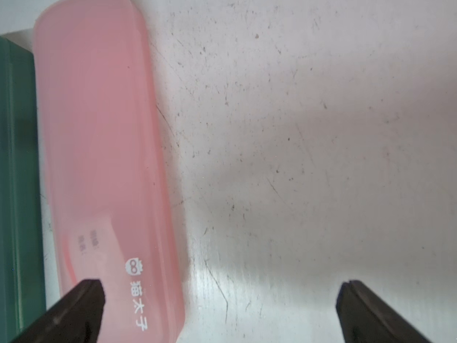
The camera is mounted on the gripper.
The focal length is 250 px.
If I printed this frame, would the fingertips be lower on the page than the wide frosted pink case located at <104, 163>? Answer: Yes
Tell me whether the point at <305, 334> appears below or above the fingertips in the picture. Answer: Below
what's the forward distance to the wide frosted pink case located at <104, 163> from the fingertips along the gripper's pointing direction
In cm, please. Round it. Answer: About 7 centimeters
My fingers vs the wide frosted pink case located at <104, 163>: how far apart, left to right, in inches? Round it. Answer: Left: 3 inches
